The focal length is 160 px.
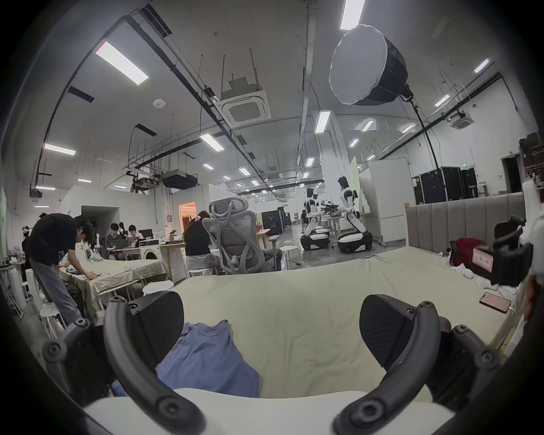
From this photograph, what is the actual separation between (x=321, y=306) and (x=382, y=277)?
1.344 feet

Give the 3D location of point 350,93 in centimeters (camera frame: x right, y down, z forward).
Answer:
(65.3, -104.8, 98.1)

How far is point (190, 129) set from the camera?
16.650 feet

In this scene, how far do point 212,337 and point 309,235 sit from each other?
11.983 feet

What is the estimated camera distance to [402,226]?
104.75 inches

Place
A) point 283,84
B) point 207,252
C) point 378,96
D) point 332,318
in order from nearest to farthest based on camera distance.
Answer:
point 332,318 < point 378,96 < point 207,252 < point 283,84

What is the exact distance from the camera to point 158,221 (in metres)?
6.347

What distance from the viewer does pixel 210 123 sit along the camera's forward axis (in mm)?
4504

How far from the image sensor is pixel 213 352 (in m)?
0.382

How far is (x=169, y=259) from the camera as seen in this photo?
2221 millimetres

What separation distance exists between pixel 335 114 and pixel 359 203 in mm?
4802

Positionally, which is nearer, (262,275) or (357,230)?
(262,275)

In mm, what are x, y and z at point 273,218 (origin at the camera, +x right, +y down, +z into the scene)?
(56, 24, 7649)

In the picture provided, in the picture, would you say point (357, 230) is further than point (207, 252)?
Yes

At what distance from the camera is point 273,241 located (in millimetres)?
1652

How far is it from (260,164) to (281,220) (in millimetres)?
3255

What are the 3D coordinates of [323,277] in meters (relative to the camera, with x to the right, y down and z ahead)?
(0.326, 0.378, 0.943)

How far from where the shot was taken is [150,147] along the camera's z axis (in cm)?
541.7

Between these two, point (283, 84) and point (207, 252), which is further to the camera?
point (283, 84)

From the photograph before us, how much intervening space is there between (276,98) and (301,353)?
20.249 ft

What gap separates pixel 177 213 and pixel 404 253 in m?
7.905

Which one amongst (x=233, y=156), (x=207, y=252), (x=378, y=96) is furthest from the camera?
(x=233, y=156)

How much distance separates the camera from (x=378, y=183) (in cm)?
278.2
